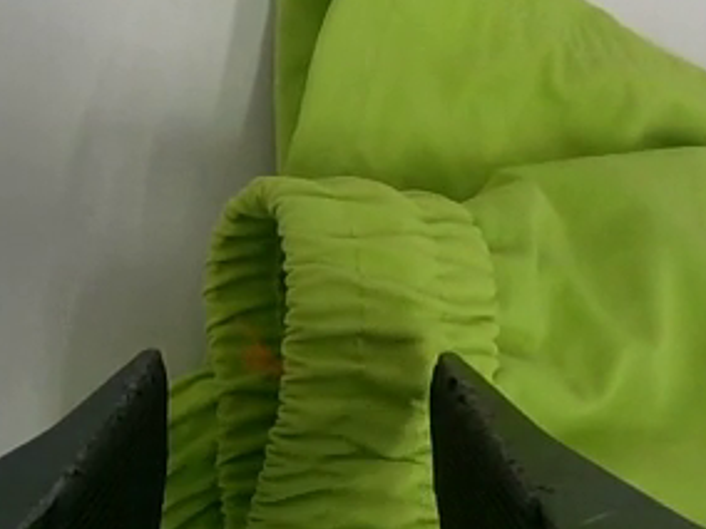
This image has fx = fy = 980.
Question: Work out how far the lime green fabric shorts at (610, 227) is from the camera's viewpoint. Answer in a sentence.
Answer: The camera sees the lime green fabric shorts at (610, 227) at a depth of 318 millimeters.

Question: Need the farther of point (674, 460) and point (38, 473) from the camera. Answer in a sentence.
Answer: Between point (674, 460) and point (38, 473), the more distant from the lens is point (674, 460).

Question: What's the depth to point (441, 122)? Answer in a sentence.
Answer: The estimated depth of point (441, 122) from the camera is 303 millimeters.

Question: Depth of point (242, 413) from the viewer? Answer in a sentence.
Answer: From the lens, point (242, 413) is about 223 millimeters away.

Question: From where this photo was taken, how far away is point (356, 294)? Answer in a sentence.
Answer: Looking through the camera, point (356, 294) is about 220 millimeters away.

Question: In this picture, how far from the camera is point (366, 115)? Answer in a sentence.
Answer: Along the camera's viewing axis, point (366, 115) is 281 millimeters out.

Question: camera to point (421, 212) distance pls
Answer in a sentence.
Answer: From where the picture was taken, point (421, 212) is about 238 millimeters away.

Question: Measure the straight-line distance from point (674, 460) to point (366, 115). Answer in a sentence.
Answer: The 3D distance between point (674, 460) and point (366, 115) comes to 158 millimeters.

